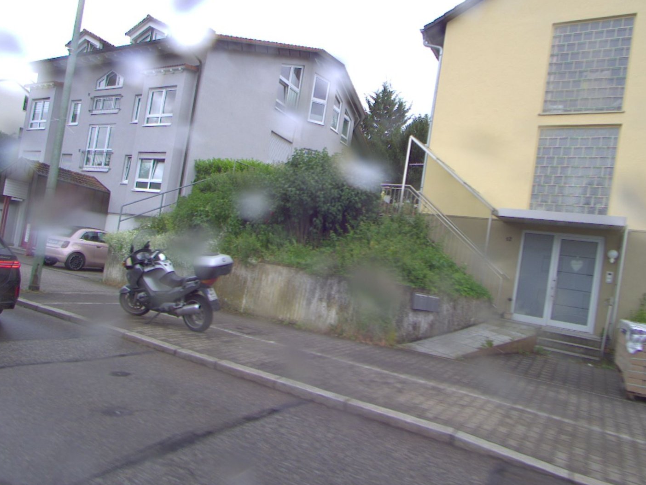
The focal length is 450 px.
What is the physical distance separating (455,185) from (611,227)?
4143mm

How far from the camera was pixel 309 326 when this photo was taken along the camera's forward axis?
377 inches

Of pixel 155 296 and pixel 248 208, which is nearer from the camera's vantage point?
pixel 155 296

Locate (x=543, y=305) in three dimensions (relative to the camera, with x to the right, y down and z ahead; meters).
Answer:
(5.84, 1.62, 11.92)

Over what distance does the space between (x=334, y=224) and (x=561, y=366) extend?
5890 mm

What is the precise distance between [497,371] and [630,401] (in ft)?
6.23

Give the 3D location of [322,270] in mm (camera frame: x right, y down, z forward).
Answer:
(-20, 588, 9688)

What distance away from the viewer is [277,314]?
1010 centimetres

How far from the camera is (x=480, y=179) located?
13.1 meters

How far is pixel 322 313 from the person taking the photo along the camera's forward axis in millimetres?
9551

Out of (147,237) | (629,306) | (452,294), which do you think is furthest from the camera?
(147,237)

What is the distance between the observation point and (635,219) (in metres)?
11.1

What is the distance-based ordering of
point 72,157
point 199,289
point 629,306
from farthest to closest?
point 72,157 > point 629,306 > point 199,289

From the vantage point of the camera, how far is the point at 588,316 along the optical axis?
11.4 meters

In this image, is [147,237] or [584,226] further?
[147,237]

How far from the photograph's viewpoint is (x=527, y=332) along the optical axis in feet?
32.5

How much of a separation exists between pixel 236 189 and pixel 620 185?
1034cm

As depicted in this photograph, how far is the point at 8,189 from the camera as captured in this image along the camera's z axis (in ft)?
67.7

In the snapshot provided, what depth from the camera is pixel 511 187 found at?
12.6 metres

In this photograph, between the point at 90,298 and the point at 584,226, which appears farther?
the point at 584,226

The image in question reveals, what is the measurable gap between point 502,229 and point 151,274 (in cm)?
934

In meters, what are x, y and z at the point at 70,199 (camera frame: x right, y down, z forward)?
(-11.15, -1.82, 20.35)

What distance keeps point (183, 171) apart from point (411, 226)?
37.0 ft
